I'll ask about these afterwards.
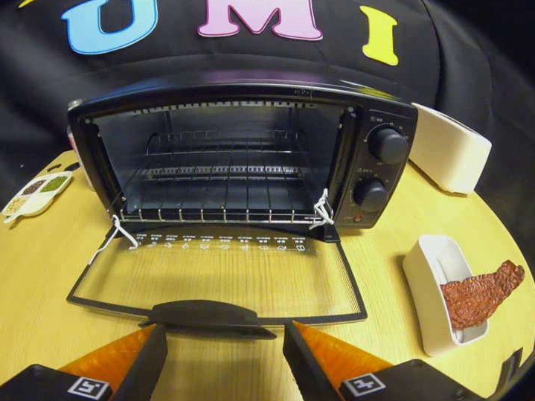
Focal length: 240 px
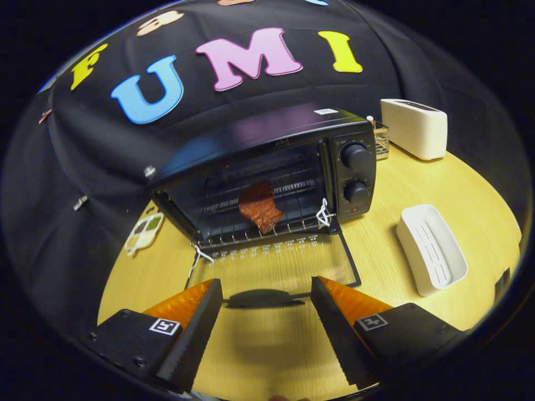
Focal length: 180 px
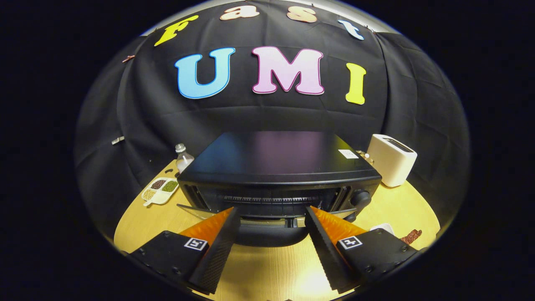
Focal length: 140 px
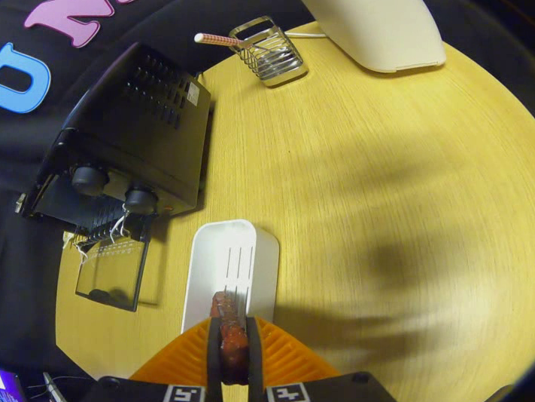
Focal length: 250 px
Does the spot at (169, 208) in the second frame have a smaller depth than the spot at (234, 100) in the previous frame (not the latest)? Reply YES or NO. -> YES.
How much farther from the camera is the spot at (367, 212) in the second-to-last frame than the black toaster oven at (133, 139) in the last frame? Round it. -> 6 centimeters.
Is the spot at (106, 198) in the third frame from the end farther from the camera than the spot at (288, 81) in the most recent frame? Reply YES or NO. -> YES.
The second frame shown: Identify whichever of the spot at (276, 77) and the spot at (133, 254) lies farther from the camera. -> The spot at (276, 77).
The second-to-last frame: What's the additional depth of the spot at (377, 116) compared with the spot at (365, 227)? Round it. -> 44 centimeters.
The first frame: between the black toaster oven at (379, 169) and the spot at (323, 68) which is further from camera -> The spot at (323, 68).
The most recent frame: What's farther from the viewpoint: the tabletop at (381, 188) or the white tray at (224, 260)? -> The white tray.
